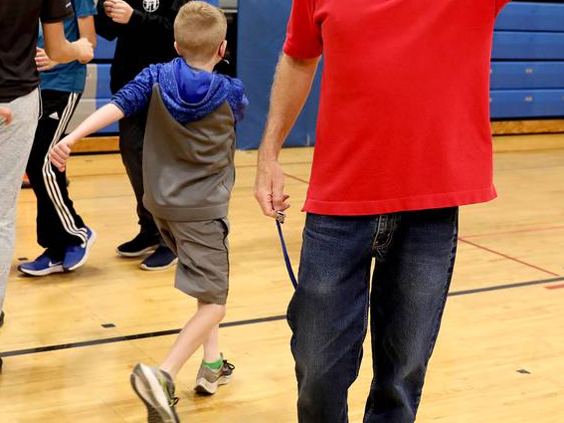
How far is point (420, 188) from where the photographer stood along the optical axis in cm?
228

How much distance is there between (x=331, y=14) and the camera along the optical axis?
7.51 feet

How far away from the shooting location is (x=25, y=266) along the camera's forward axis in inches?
180

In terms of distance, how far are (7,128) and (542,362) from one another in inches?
78.6

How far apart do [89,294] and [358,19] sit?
241cm

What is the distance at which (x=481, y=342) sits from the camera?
3996mm

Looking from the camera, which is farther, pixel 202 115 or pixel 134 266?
pixel 134 266

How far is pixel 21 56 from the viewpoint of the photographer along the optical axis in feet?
10.9

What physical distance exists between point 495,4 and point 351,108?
0.39 metres

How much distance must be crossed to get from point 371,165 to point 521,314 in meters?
2.27

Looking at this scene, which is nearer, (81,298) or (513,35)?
(81,298)

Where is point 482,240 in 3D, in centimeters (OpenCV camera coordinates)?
(103, 15, 550)

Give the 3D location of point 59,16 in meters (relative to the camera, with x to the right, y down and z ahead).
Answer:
(-0.68, -0.60, 3.33)

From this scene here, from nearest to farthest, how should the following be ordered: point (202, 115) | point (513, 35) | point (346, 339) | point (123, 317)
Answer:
point (346, 339) → point (202, 115) → point (123, 317) → point (513, 35)

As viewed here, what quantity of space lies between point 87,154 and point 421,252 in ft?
16.1

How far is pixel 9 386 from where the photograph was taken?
11.2 feet

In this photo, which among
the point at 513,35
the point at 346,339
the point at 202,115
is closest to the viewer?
the point at 346,339

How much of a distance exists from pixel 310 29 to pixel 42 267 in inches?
97.5

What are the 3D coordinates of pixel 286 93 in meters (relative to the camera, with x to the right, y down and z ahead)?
(0.01, -0.28, 2.52)

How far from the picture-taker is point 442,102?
2.25 m

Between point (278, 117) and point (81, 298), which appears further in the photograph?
point (81, 298)

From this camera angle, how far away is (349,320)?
2.41m

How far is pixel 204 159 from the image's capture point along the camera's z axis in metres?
3.21
